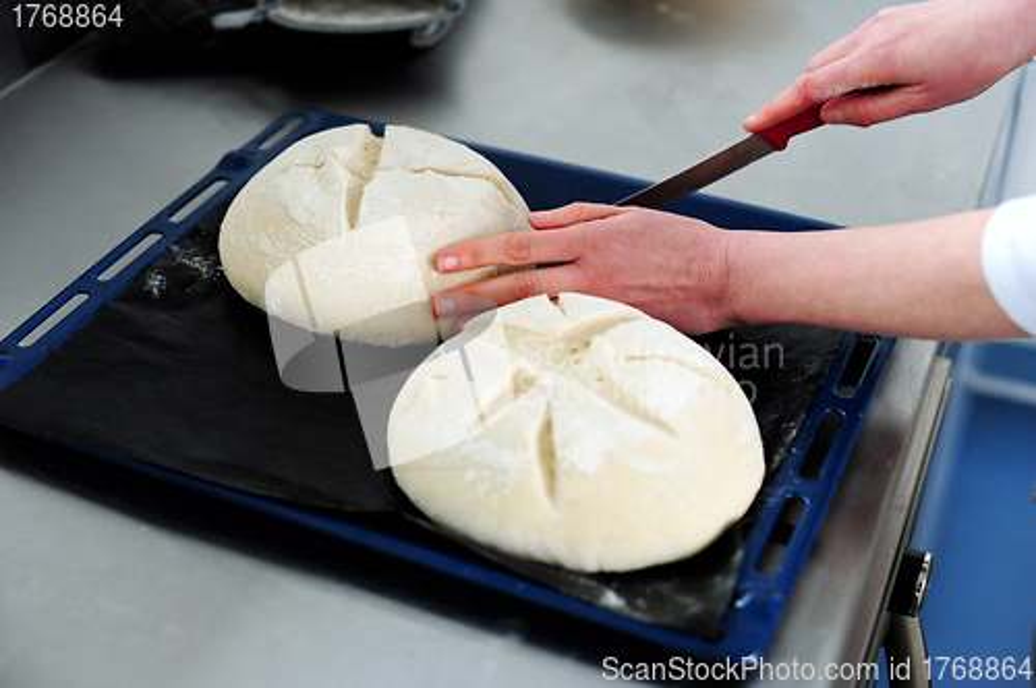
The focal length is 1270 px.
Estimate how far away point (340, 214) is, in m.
0.854
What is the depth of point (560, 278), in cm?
85.7
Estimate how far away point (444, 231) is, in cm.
85.7
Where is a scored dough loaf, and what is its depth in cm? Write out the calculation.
Location: (579, 436)
Opposite edges: (392, 415), (761, 461)
Apparent size = sqrt((761 - 392)**2 + (461 - 415)**2) = 372 px
Actual size ~ 21.5 cm
Distance = focal length * actual size / apparent size = 1270 * 21.5 / 372 = 73.4 cm
